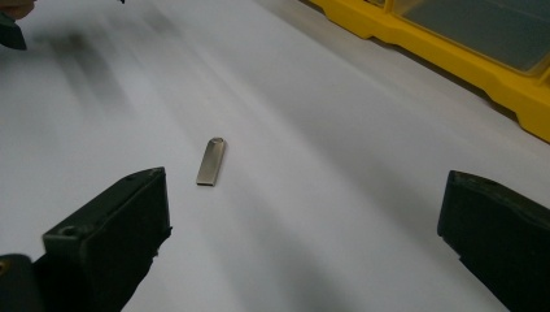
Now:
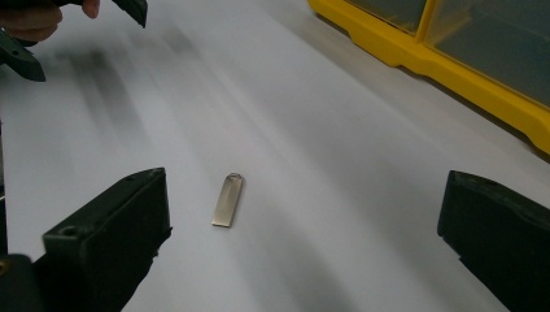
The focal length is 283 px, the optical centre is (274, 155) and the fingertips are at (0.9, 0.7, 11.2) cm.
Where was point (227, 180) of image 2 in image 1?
[210, 144]
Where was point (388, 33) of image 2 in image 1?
[359, 5]
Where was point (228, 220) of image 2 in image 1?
[212, 178]
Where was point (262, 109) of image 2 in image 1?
[243, 81]
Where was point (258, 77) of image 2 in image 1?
[238, 53]
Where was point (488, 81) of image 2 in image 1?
[450, 44]
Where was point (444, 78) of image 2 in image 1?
[411, 45]
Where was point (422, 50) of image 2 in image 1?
[390, 19]
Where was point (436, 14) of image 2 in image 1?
out of view
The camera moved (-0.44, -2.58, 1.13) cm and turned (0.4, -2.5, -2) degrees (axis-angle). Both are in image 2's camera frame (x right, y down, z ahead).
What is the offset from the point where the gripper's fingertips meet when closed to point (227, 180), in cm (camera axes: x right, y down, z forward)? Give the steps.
Match in image 1: (210, 144)
Lens distortion: small
With the camera's turn undone = (210, 144) rotated by (-0.4, 2.5, 2) degrees = (223, 144)
Shift in y = 144 − 180 = -36 px
Pixels from centre = 144 − 155 = -11 px
Depth = (focal length × move down − pixels from centre × move ahead) ÷ shift = (283 × (-2.58) − (-11) × 1.13) ÷ (-36) = (-730.14 − (-12.43)) ÷ (-36) = -717.71 ÷ (-36) = 19.9 cm
Right of the camera = (x − centre x) × depth ÷ focal length = (227 − 274) × 19.9 ÷ 283 = -3.3 cm
Down from the camera = (y − centre y) × depth ÷ focal length = (180 − 155) × 19.9 ÷ 283 = 1.8 cm
From the fingertips = (right, down, depth) − fingertips = (-3.3, 1.8, 19.9) − (0.9, 0.7, 11.2) = (-4.2, 1.1, 8.7) cm
Between the fingers? no
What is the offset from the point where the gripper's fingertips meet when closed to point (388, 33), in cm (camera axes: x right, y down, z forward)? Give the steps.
Match in image 1: (359, 5)
Lens distortion: small
With the camera's turn undone = (359, 5) rotated by (-0.4, 2.5, 2) degrees = (378, 9)
Shift in y = 9 − 33 = -24 px
Pixels from centre = 9 − 155 = -146 px
Depth = (focal length × move down − pixels from centre × move ahead) ÷ shift = (283 × (-2.58) − (-146) × 1.13) ÷ (-24) = (-730.14 − (-164.98)) ÷ (-24) = -565.16 ÷ (-24) = 23.5 cm
Right of the camera ≈ 9.5 cm
Down from the camera ≈ -10.3 cm
From the fingertips = (right, down, depth) − fingertips = (9.5, -10.3, 23.5) − (0.9, 0.7, 11.2) = (8.6, -11.0, 12.3) cm
Between the fingers? no
